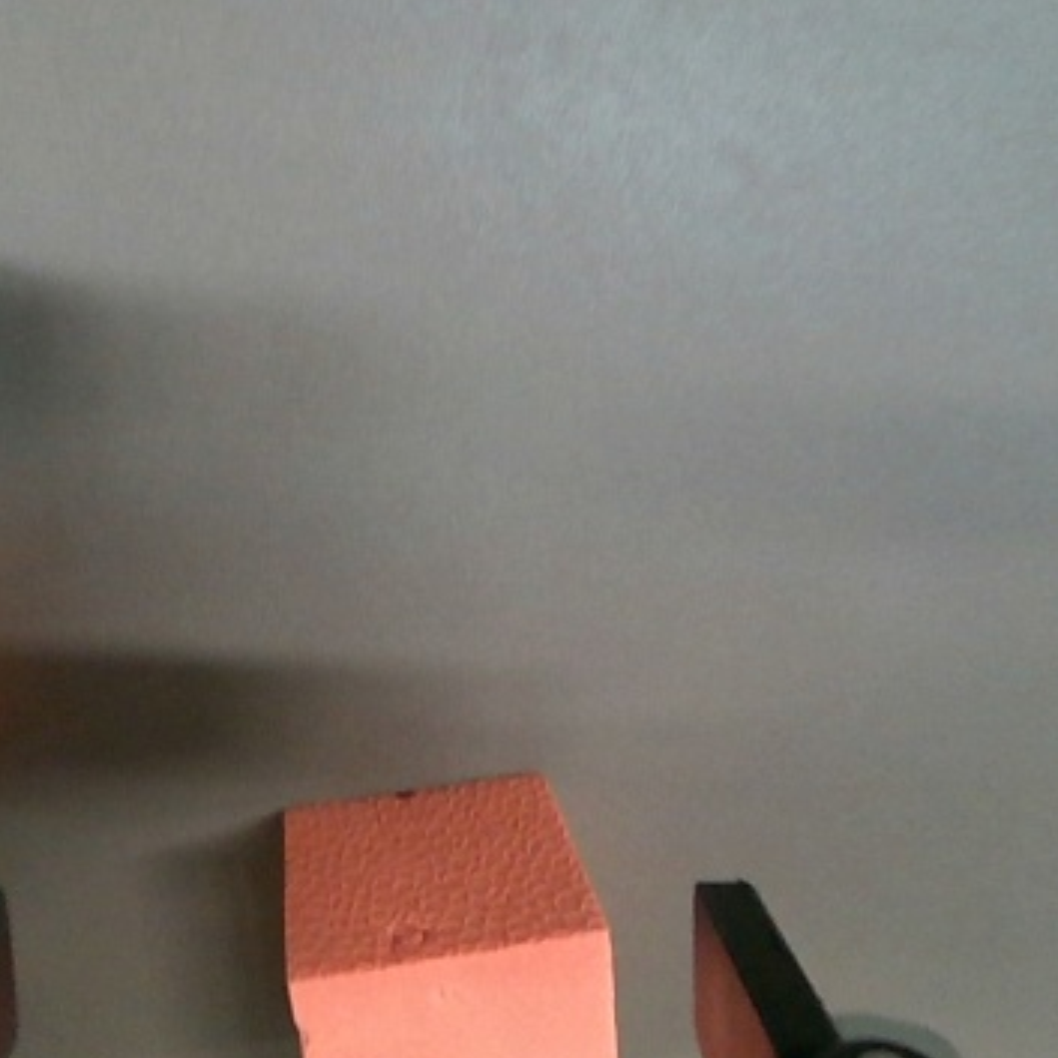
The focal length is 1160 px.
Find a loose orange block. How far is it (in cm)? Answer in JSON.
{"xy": [451, 987], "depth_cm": 20.9}
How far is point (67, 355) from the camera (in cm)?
23.1
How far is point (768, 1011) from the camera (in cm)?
11.7
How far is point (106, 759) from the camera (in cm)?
25.2
